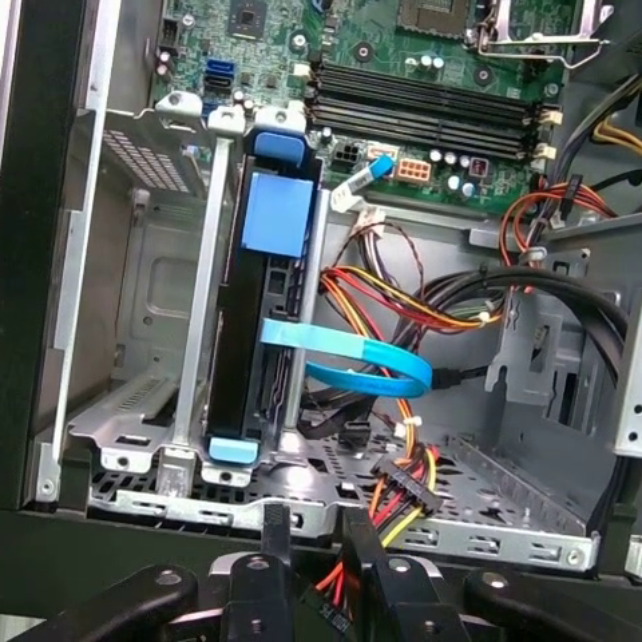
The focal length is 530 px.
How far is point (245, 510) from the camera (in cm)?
17.5
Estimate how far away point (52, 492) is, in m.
0.172
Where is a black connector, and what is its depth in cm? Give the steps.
Location: (399, 478)
Edges: (377, 462), (439, 509)
Size in the image = sqrt((439 - 377)**2 + (509 - 462)**2) = 78 px
Real size ~ 2.4 cm
Depth = focal length * real size / size in the image = 530 * 2.4 / 78 = 16.3 cm
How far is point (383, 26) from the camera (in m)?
0.317
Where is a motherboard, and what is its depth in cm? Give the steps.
Location: (387, 76)
Edges: (158, 64), (545, 116)
Size in the image = sqrt((545 - 158)**2 + (116 - 64)**2) = 390 px
Real size ~ 23.0 cm
Depth = focal length * real size / size in the image = 530 * 23.0 / 390 = 31.3 cm
